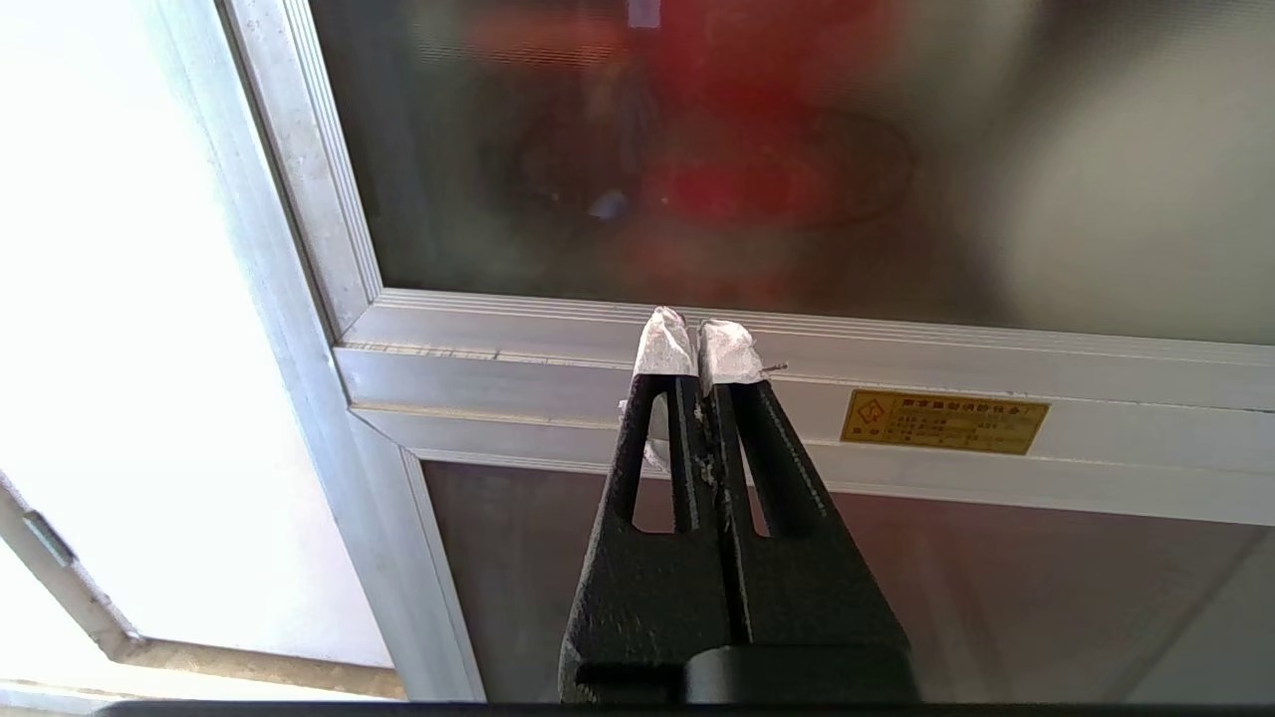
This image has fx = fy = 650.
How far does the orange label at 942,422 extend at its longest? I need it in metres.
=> 0.097 metres
